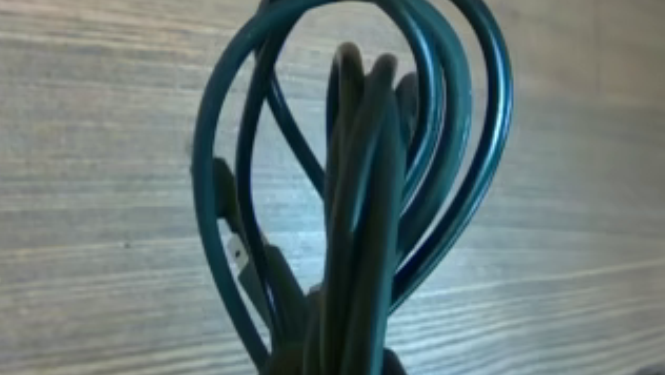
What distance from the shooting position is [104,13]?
0.28 m

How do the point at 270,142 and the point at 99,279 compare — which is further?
the point at 270,142

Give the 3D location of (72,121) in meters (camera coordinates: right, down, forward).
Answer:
(-0.102, -0.026, 0.268)

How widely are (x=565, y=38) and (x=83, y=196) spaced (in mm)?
344

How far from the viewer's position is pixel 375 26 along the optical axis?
36.4 cm

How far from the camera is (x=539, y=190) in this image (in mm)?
446

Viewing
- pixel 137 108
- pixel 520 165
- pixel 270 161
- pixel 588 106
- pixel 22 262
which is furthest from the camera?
pixel 588 106

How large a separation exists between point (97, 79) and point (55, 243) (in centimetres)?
6.7

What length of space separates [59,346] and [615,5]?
449mm

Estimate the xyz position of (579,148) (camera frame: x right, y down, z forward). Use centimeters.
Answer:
(17.3, -2.8, 47.5)

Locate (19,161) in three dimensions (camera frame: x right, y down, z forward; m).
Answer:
(-0.117, -0.010, 0.256)

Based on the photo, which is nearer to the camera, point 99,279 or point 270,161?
point 99,279

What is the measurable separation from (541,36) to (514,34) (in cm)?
2.9

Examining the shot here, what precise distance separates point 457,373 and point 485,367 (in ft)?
0.08

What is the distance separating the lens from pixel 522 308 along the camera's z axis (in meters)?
0.43

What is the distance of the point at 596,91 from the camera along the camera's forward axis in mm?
490

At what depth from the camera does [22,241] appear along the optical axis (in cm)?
25.7

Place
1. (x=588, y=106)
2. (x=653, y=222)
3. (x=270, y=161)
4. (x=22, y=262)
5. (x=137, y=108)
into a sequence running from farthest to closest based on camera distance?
(x=653, y=222) > (x=588, y=106) > (x=270, y=161) > (x=137, y=108) > (x=22, y=262)

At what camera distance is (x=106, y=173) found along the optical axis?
0.28 meters

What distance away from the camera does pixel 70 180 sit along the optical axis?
267 mm

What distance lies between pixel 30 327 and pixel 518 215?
0.955 ft

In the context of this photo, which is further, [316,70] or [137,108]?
[316,70]

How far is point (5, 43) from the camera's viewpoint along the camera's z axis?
25.3 cm
